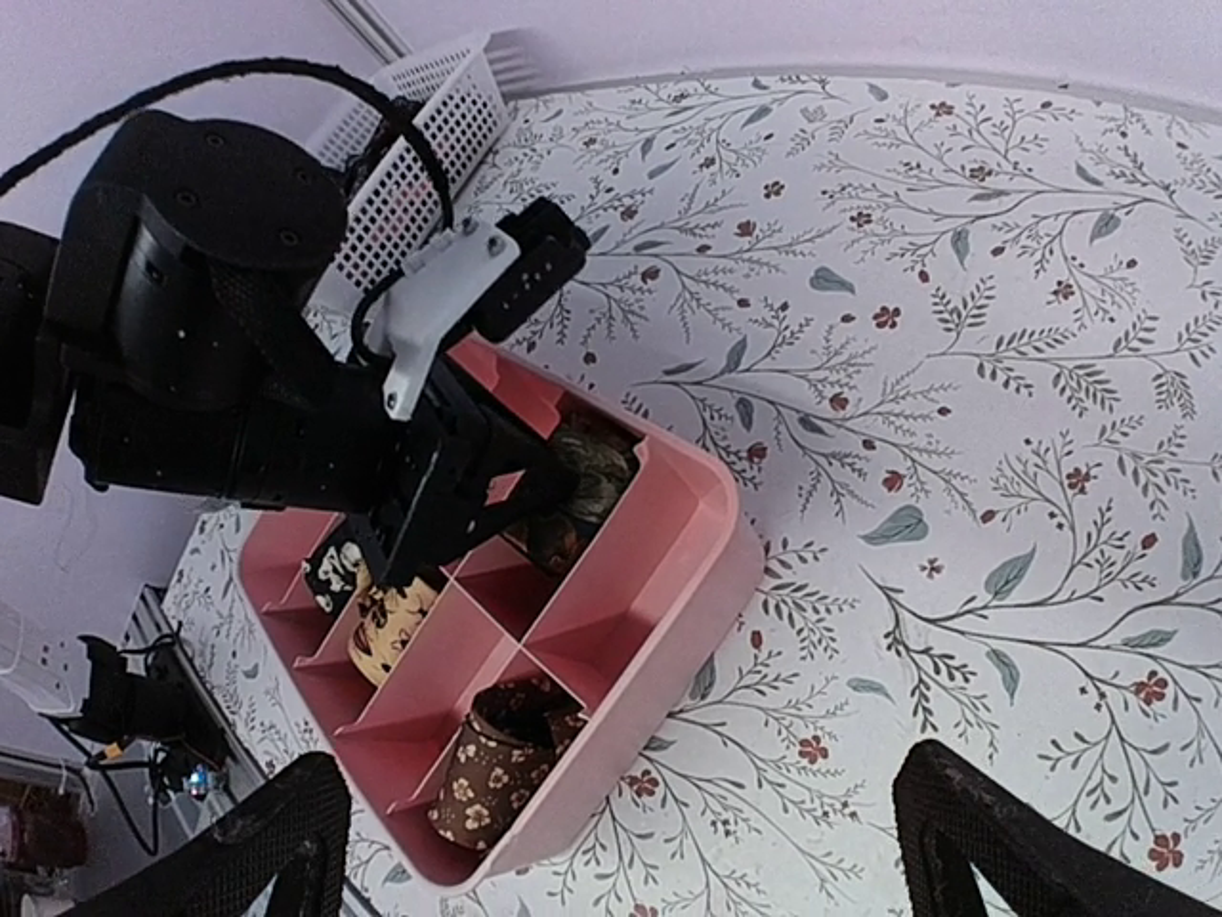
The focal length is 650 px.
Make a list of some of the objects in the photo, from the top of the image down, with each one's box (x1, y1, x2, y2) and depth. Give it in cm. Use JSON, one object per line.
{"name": "white plastic basket", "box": [307, 34, 508, 313], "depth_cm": 57.8}
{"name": "pink divided storage box", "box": [241, 340, 764, 894], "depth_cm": 34.2}
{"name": "brown floral rolled cloth", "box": [428, 676, 584, 852], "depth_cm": 27.1}

